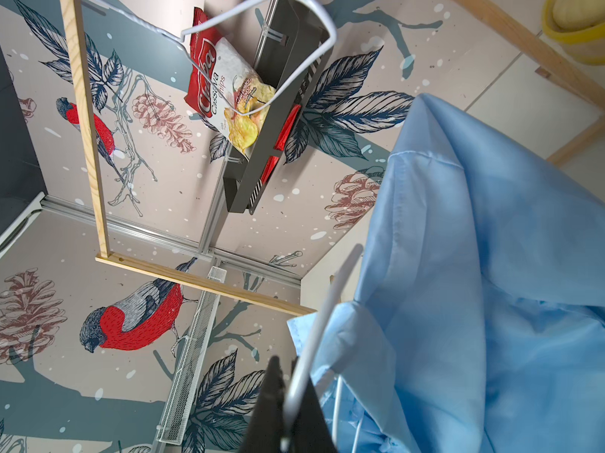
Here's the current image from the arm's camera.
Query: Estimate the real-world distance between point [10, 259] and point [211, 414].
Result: approx. 72.6 centimeters
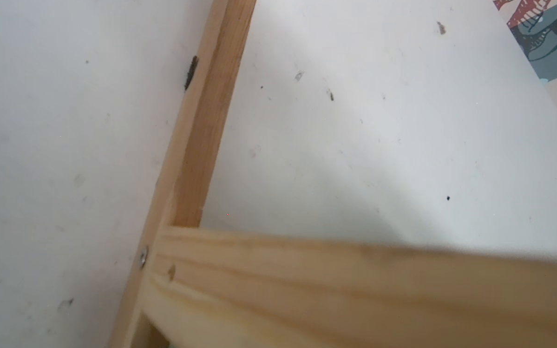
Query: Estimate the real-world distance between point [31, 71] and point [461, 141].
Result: approx. 28.7 centimeters
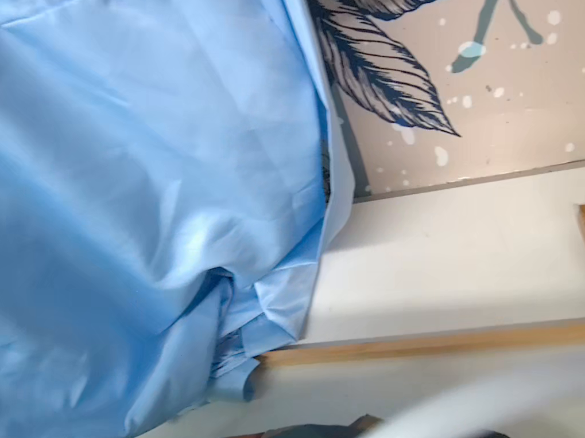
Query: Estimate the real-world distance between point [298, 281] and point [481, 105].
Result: approx. 31.6 centimeters
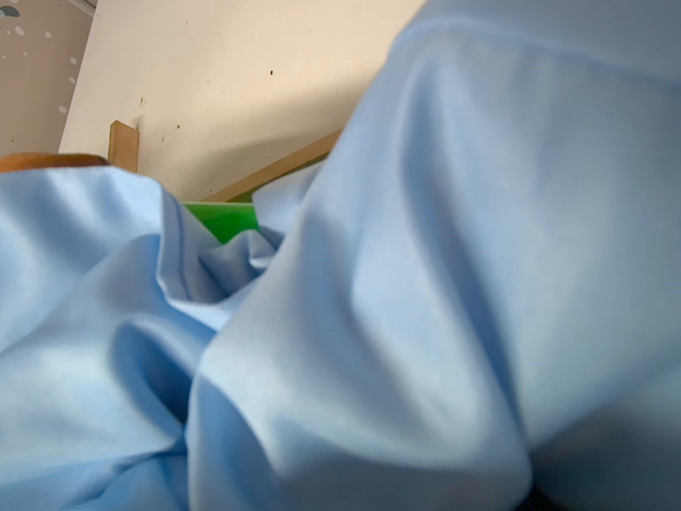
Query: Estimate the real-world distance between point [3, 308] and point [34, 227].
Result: approx. 2.2 centimeters
